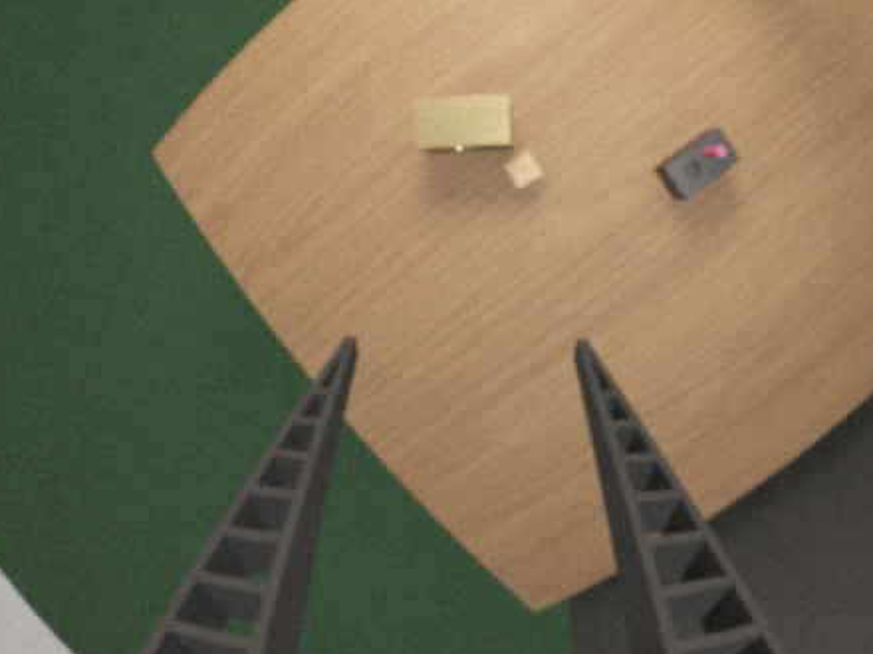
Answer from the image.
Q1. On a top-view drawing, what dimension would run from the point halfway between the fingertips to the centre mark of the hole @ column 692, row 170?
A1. 7 inches.

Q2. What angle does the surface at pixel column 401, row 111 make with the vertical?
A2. 90 degrees.

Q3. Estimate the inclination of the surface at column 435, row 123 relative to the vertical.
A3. 90 degrees.

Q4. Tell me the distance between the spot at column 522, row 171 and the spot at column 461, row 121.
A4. 3 inches.

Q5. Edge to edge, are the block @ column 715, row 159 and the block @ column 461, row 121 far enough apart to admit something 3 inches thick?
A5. Yes.

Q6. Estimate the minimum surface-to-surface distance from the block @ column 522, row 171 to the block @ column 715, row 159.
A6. 5 inches.

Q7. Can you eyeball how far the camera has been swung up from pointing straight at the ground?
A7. 19 degrees.

